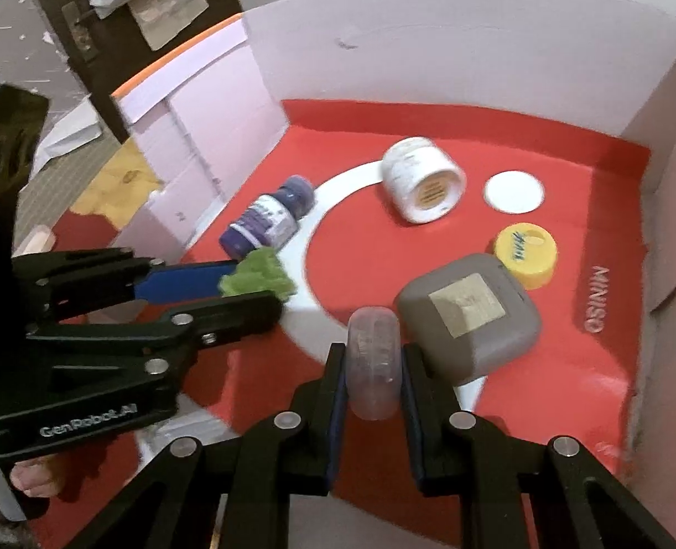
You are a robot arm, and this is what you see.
Looking through the camera, point (632, 388) is about 9.1 cm away.
From the look of it, point (342, 303) is 15.9 cm from the camera.
The picture puts point (533, 220) at a depth of 15.0 cm.
Between point (181, 331) and point (632, 388), the distance is 17.2 cm.
From the lens, point (271, 410) is about 13.6 cm away.
In terms of distance to the camera, between point (274, 51) and point (298, 0) the larger belongs to point (274, 51).
